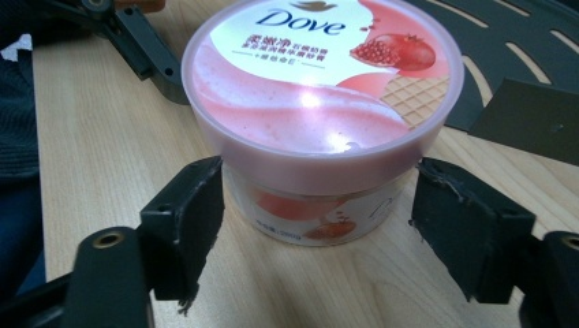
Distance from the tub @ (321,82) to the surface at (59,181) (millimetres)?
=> The straight-line distance between the surface at (59,181) and the tub @ (321,82) is 154 millimeters.
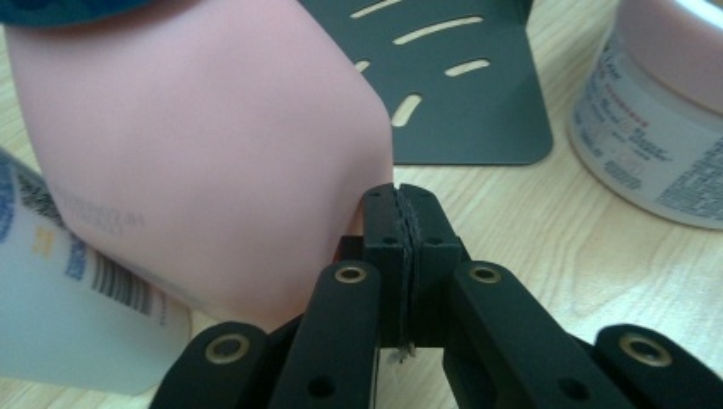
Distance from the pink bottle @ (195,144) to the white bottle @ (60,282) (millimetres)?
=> The straight-line distance between the white bottle @ (60,282) and the pink bottle @ (195,144) is 45 millimeters.
